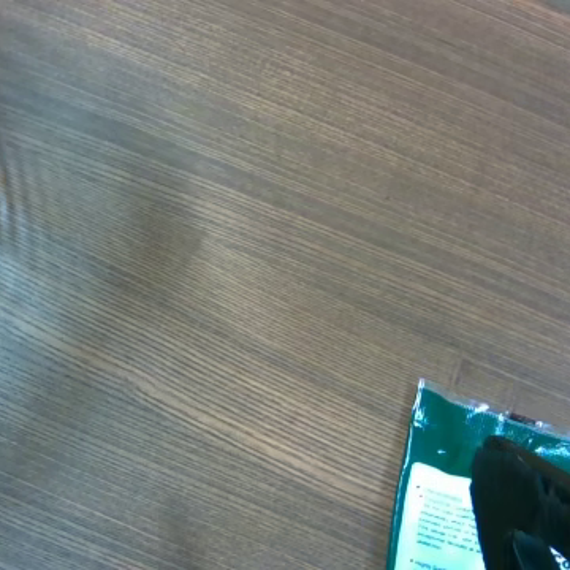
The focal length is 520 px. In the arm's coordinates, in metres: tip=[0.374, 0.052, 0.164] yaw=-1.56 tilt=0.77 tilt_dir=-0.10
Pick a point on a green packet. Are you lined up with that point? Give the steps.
Green packet: pixel (433, 540)
Where the gripper would land if lowered straight down: (172, 454)
Gap right in the image ≈ 0.132 m
Gap up in the image ≈ -0.041 m
Image right, in the arm's axes = (cos(yaw), sin(yaw)) = (cos(-1.56), sin(-1.56)) = (0.011, -1.000)
Image up, in the arm's axes = (-sin(yaw), cos(yaw)) = (1.000, 0.011)
Move = gap right * image right + gap up * image up = 0.132 * (0.011, -1.000) + (-0.041) * (1.000, 0.011) = (-0.040, -0.132) m
Target = tip + move = (0.374, 0.052) + (-0.040, -0.132) = (0.334, -0.080) m
Distance to move = sqrt((-0.040)^2 + (-0.132)^2) = 0.138 m
Lined up (within 0.02 m)? 0.138 >= 0.02, so no
